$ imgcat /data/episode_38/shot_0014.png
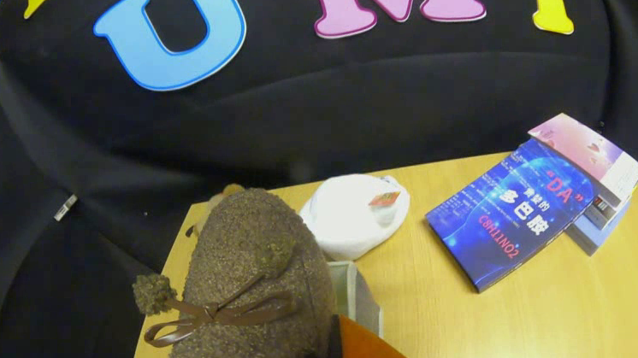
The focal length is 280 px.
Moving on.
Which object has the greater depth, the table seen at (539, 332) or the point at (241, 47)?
The point at (241, 47).
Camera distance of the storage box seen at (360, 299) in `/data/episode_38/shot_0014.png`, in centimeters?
About 26.1 cm.
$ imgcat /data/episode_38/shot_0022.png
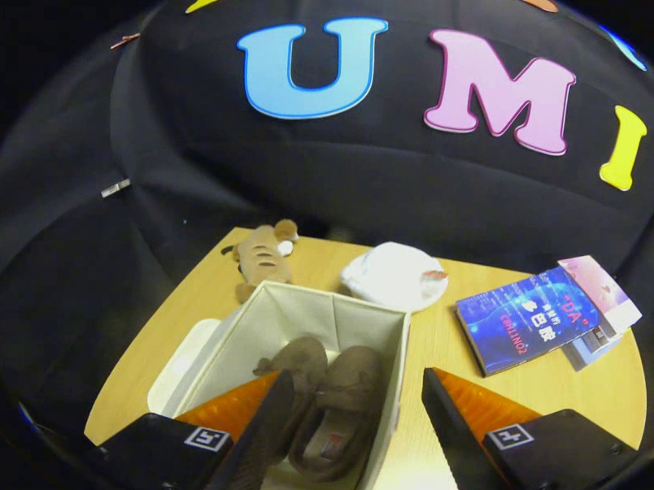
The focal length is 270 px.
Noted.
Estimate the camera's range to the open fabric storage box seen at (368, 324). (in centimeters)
About 33.0 cm.
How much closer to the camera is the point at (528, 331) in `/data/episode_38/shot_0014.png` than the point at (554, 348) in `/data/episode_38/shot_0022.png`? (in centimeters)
4.6 cm.
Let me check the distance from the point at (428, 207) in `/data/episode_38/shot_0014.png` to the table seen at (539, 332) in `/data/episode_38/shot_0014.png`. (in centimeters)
About 33.4 cm.
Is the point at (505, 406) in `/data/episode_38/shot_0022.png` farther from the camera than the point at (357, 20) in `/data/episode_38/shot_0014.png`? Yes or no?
No.
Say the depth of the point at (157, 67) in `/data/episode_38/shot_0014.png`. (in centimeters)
About 51.0 cm.
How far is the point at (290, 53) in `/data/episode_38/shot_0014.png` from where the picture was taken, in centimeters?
About 51.0 cm.
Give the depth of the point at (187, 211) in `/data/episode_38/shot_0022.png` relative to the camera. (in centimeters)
About 82.1 cm.
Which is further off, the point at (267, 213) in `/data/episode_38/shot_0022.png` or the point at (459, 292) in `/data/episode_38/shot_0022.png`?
The point at (267, 213) in `/data/episode_38/shot_0022.png`.
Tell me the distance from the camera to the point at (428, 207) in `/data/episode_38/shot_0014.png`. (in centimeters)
About 50.4 cm.
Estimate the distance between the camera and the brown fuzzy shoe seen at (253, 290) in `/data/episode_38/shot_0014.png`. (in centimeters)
About 10.9 cm.
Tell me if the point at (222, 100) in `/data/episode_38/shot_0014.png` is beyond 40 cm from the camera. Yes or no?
Yes.
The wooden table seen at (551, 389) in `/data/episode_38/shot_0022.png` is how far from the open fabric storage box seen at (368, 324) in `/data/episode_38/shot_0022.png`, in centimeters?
About 38.3 cm.
